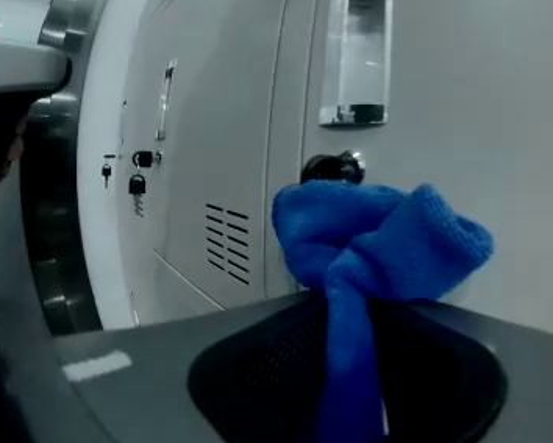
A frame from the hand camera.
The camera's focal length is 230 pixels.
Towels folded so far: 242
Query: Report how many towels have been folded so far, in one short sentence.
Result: So far, 242 towels have been folded.
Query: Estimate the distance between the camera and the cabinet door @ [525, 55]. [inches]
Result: 1.8 inches
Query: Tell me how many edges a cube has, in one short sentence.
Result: A cube has 12 edges.
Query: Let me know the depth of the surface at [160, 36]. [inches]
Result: 13.6 inches
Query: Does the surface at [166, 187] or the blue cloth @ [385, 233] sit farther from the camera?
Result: The surface at [166, 187]
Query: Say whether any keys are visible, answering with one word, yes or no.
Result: Yes
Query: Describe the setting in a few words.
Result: In front of metal lockers or cabinets
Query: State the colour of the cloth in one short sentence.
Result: The cloth is blue.
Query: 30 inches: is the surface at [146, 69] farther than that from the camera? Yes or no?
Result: No
